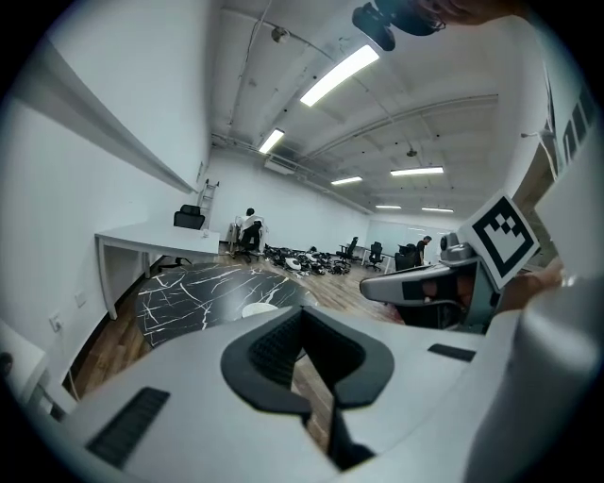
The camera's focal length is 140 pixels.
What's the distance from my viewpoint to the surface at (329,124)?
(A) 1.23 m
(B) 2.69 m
B
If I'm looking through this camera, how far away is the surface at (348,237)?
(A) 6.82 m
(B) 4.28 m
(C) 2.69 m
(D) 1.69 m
A
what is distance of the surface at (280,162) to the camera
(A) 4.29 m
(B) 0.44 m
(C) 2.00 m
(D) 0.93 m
A
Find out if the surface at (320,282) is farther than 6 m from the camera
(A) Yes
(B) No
B
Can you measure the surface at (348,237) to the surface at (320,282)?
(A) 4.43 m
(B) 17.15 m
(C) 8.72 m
A
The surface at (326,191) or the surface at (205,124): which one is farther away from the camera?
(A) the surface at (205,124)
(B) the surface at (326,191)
B
